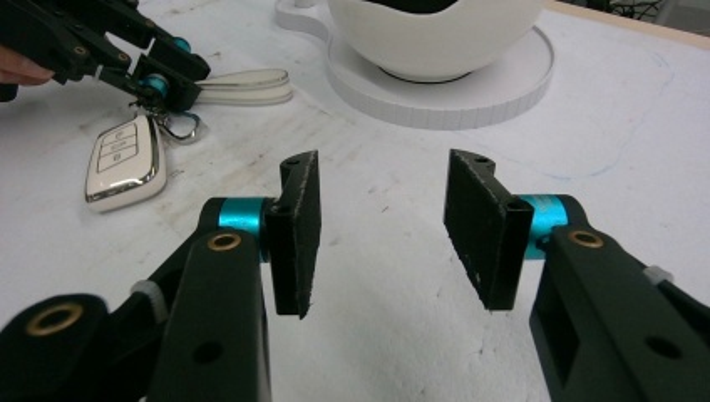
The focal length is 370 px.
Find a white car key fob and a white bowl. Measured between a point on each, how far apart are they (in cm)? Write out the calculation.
White car key fob: pixel (126, 178), depth ≈ 19.5 cm
White bowl: pixel (434, 46), depth ≈ 19.7 cm
Offset across the image ≈ 18.2 cm
Depth offset = 19.7 - 19.5 = 0.2 cm
Distance = sqrt(offset across the image^2 + depth offset^2) = sqrt(18.2^2 + 0.2^2) = 18.2 cm
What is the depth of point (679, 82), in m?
0.25
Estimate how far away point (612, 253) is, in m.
0.07
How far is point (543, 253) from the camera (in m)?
0.09
